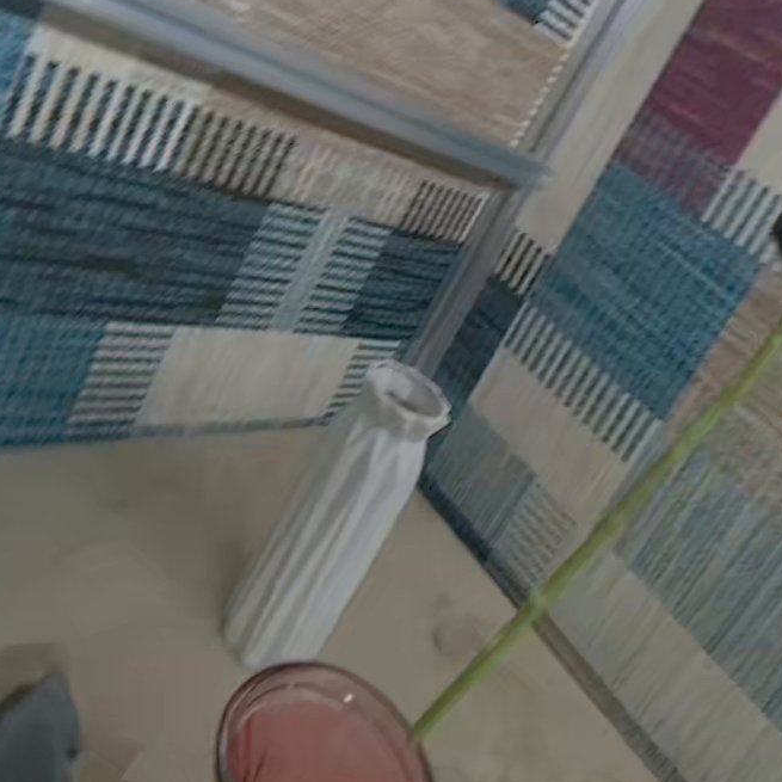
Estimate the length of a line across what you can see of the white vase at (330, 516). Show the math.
Actual size ≈ 7.4 cm
Edge pixels: (293, 496), (382, 546)
Size in pixels = √((382 − 293)² + (546 − 496)²) = 102 px
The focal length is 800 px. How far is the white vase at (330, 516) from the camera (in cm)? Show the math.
Depth = focal length × actual size / size in pixels = 800 × 7.4 / 102 = 58.0 cm
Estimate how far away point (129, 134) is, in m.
0.62
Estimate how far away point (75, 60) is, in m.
0.57
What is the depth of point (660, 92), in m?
0.88
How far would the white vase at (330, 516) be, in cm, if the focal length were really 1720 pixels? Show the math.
Depth = focal length × actual size / size in pixels = 1720 × 7.4 / 102 = 124.8 cm
